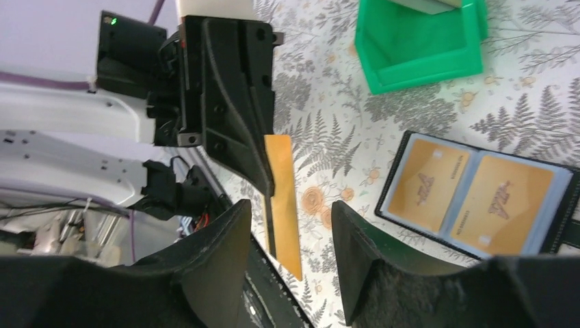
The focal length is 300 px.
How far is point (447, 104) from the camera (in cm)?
32.9
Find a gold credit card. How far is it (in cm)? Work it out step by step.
Pixel: (280, 225)
Opposite edges: (274, 135), (284, 266)
Span in the image = √((284 − 274)² + (266 − 135)²) = 131 px
Actual span ≈ 8.3 cm
Depth = focal length × actual span / span in the image = 300 × 8.3 / 131 = 19.0 cm
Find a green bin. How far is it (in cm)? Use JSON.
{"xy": [417, 47], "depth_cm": 36.9}
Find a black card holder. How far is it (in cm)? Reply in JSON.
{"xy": [562, 234], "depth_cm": 23.8}
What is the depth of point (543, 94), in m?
0.273
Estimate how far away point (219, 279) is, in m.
0.083
